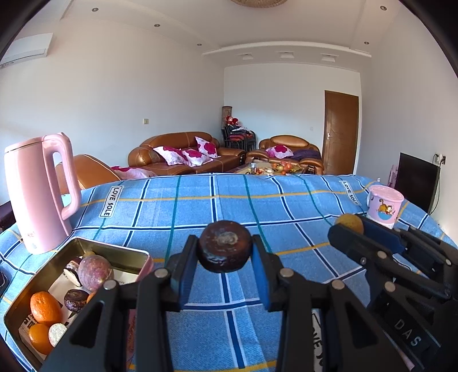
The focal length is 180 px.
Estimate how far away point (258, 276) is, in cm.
8.8
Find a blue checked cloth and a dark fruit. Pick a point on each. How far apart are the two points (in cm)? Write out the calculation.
Blue checked cloth: at (229, 205), depth ≈ 35.3 cm
Dark fruit: at (225, 249), depth ≈ 10.3 cm
Gap in the image plane ≈ 1.6 cm
Depth gap = 35.3 − 10.3 = 25.0 cm
Distance = √(gap in the image plane² + depth gap²) = √(1.6² + 25.0²) = 25.1 cm
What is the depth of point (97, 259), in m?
0.159
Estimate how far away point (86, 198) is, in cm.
34.2
